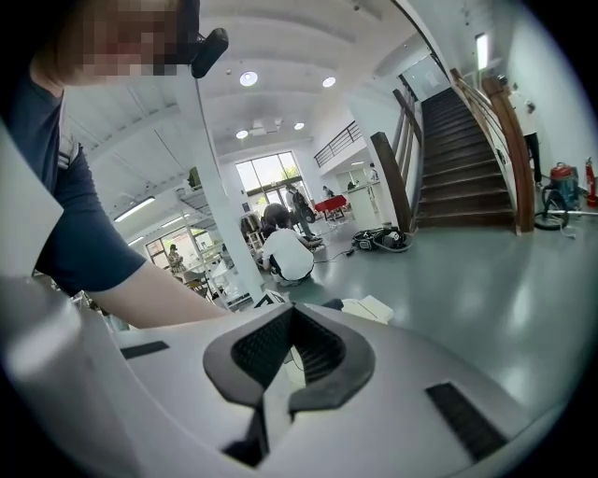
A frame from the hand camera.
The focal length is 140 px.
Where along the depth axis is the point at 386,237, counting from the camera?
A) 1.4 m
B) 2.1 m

A

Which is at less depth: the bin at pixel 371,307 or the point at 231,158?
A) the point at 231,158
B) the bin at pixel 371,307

B

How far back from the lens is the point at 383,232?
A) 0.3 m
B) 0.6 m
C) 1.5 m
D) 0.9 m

C

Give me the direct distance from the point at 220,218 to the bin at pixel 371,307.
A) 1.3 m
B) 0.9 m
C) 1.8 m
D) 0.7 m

C

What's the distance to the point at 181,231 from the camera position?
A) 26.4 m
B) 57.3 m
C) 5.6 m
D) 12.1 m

C

